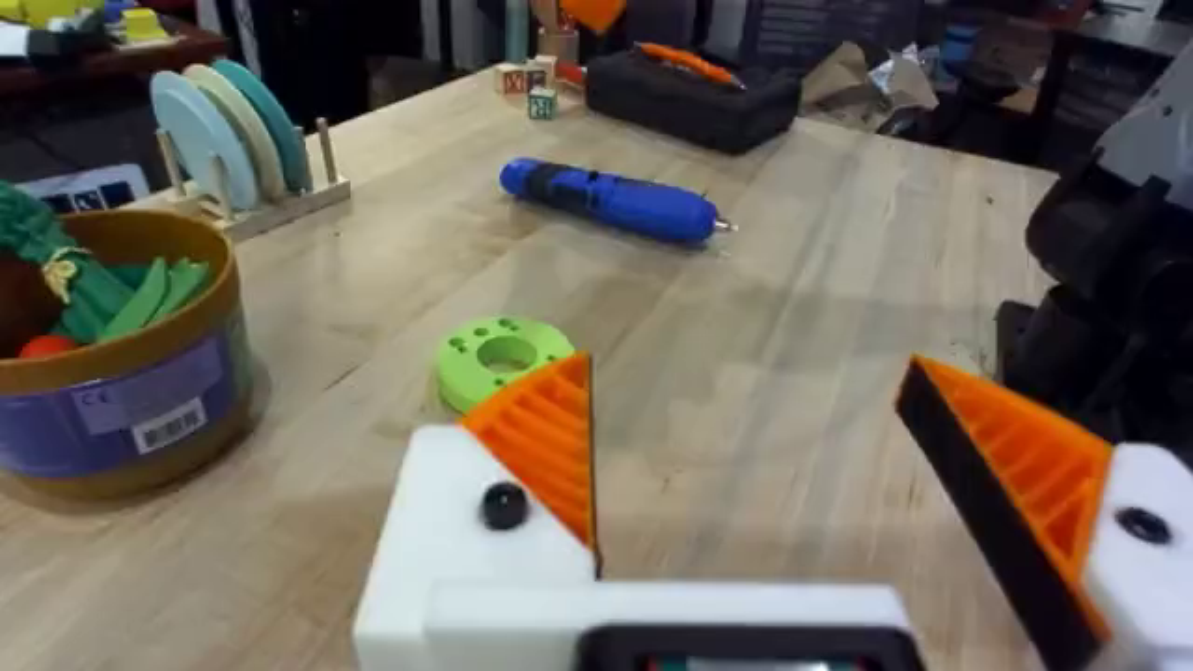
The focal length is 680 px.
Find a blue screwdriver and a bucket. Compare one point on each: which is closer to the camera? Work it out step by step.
Blue screwdriver: pixel (657, 211), depth ~ 57.9 cm
Bucket: pixel (125, 409), depth ~ 30.3 cm
Comparison: 30.3 < 57.9
Answer: bucket
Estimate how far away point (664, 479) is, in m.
0.376
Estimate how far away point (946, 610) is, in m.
0.324
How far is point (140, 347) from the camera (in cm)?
29.3
